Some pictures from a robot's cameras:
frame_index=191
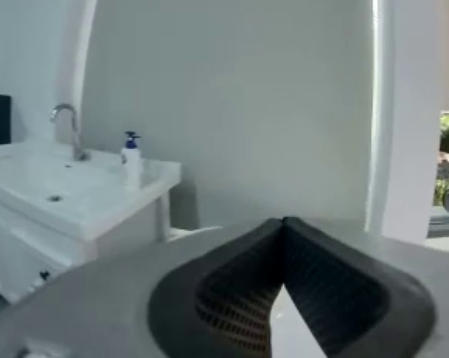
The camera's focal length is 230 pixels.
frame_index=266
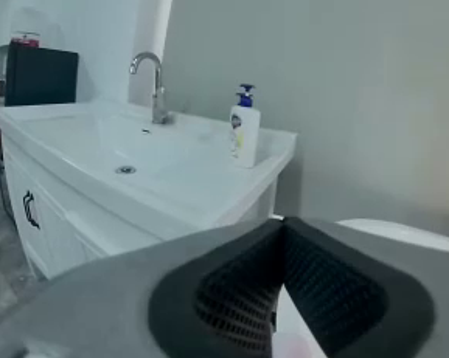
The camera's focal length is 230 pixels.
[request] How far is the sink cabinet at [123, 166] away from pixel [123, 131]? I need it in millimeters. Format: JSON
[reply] {"answer_mm": 151}
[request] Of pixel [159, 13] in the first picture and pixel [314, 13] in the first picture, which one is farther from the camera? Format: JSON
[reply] {"answer": "pixel [159, 13] in the first picture"}
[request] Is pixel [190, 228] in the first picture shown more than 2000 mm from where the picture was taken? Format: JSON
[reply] {"answer": false}
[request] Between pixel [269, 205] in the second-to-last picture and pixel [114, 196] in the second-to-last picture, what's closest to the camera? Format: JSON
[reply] {"answer": "pixel [114, 196] in the second-to-last picture"}
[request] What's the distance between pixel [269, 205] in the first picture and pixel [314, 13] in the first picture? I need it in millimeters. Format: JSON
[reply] {"answer_mm": 882}
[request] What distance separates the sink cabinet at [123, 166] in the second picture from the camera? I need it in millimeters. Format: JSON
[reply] {"answer_mm": 800}
